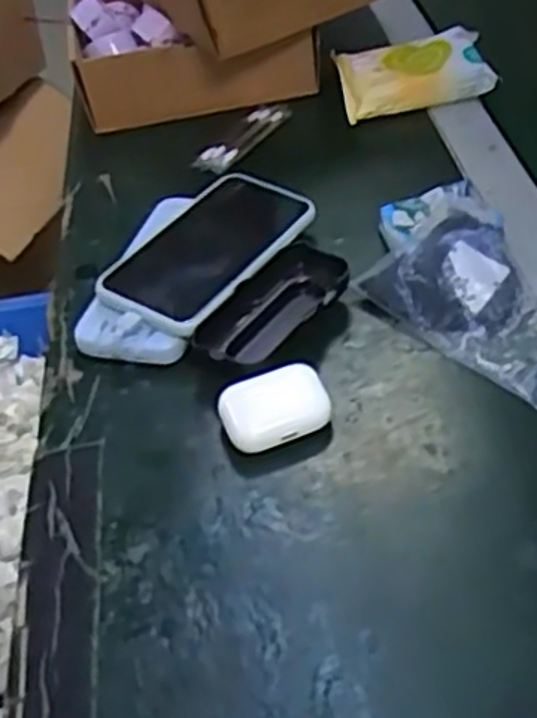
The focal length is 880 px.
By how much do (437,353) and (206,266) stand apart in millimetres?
162

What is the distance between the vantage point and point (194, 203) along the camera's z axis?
0.633 m

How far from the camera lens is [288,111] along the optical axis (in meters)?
0.751

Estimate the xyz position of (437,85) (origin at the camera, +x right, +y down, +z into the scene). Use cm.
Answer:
(14.6, -23.5, 73.4)

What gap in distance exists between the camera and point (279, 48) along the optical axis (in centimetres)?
72.8

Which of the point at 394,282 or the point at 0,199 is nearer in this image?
the point at 394,282

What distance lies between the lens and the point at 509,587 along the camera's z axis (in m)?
0.425

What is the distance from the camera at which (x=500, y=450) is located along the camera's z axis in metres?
0.484

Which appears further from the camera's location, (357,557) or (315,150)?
(315,150)

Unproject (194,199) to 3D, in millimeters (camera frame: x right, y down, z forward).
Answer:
(-53, -115, 639)

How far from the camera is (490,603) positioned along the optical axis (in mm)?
421

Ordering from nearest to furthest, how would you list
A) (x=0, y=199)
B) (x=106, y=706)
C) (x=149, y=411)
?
1. (x=106, y=706)
2. (x=149, y=411)
3. (x=0, y=199)

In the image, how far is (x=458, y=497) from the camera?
0.465m

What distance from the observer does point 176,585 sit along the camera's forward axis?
1.477 feet

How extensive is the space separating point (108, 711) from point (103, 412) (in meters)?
0.173

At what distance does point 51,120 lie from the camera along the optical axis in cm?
146.2

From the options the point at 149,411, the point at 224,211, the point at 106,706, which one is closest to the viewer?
the point at 106,706

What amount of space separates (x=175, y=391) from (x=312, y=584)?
15.3 centimetres

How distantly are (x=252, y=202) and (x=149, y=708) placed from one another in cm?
34.3

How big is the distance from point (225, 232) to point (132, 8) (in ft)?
1.098

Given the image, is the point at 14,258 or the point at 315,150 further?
the point at 14,258

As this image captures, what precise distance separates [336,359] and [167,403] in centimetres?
10.3

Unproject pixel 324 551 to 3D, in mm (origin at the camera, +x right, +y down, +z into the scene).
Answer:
(29, 94, 457)
